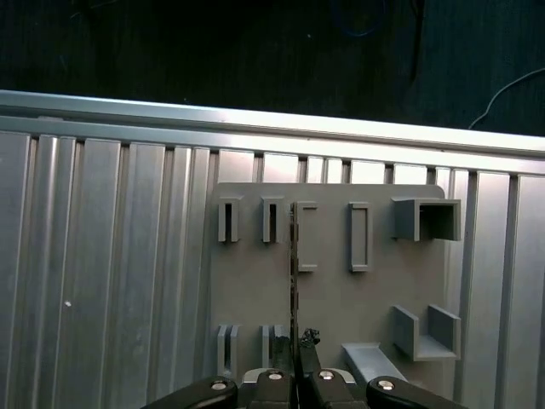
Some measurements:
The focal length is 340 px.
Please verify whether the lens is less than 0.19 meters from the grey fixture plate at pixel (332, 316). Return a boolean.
False
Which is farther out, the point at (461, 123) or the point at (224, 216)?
point at (461, 123)
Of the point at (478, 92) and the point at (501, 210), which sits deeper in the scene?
point at (478, 92)
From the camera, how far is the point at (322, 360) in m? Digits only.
0.295
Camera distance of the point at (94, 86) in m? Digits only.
1.108
